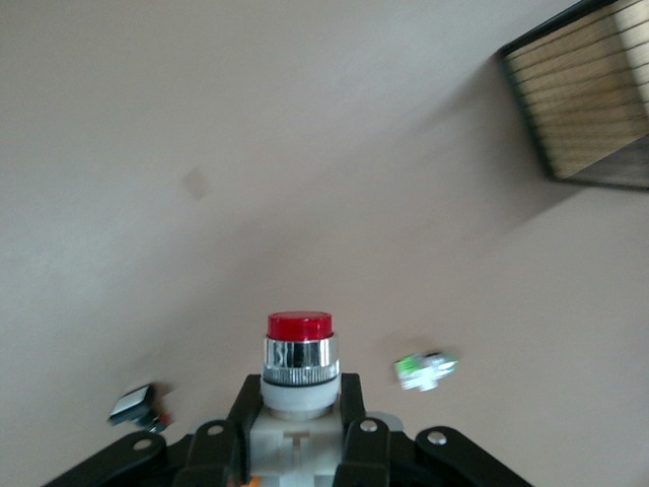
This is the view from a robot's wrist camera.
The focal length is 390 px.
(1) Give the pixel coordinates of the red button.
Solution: column 299, row 350
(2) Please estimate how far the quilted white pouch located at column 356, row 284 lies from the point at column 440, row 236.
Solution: This photo doesn't show any quilted white pouch.
